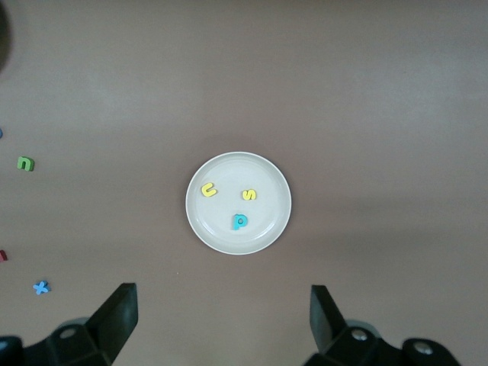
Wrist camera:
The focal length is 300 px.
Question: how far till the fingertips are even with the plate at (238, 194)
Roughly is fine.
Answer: about 16 in

